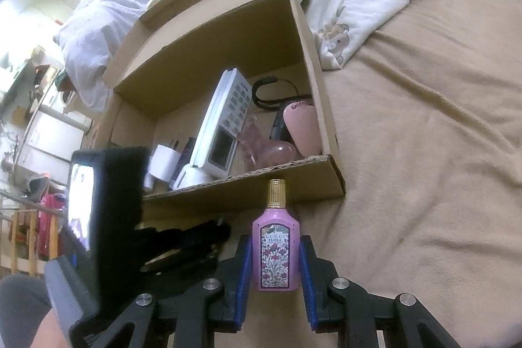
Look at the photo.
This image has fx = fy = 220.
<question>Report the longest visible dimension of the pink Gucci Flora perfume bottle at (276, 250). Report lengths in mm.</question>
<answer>Around 61mm.</answer>
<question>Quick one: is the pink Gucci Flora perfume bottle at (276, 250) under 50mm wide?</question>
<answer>Yep.</answer>
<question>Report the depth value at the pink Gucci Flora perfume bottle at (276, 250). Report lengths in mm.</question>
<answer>Around 109mm.</answer>
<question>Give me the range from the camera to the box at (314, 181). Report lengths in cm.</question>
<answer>Around 13.3cm.</answer>
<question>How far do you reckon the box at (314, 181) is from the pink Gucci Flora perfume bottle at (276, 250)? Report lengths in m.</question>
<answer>Around 0.048m.</answer>
